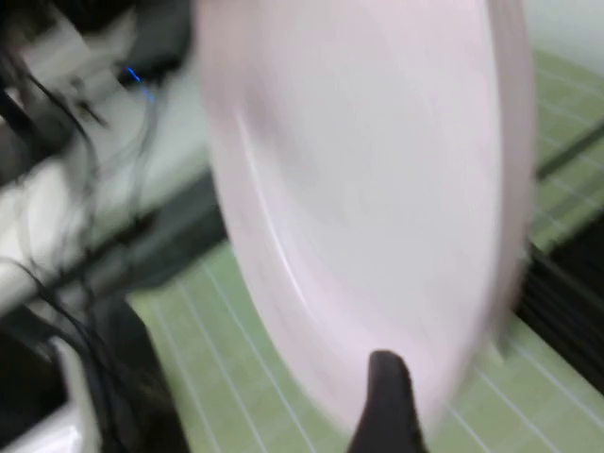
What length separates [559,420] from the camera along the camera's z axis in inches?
17.45

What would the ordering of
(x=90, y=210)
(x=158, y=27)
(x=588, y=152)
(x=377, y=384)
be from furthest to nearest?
(x=158, y=27) > (x=90, y=210) > (x=588, y=152) > (x=377, y=384)

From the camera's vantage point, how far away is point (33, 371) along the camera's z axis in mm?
491

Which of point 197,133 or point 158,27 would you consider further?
point 158,27

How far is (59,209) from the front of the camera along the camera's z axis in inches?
29.22

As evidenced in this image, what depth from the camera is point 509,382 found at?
47.5 cm

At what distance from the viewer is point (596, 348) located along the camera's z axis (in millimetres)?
459

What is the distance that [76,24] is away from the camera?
22.1 centimetres

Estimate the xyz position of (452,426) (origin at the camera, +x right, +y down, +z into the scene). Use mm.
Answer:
(125, 154, 474)

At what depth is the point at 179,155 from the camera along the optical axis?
723mm

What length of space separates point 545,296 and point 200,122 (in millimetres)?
473

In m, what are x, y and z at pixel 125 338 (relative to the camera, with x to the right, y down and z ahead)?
(-0.204, 0.117, 0.675)

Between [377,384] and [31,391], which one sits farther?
[31,391]

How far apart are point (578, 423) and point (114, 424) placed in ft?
1.43

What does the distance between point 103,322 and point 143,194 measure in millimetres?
164

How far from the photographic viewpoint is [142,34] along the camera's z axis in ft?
3.04

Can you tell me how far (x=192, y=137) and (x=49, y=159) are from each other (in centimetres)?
23.7
